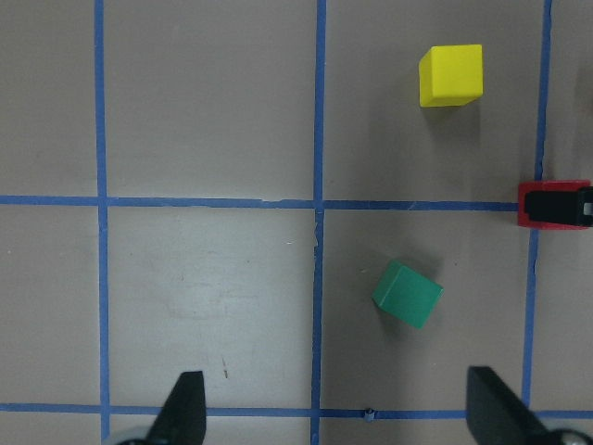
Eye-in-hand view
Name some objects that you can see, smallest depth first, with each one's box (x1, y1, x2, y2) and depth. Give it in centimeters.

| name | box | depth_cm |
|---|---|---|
| yellow cube | [419, 44, 483, 108] | 41.6 |
| green cube | [372, 261, 444, 328] | 42.9 |

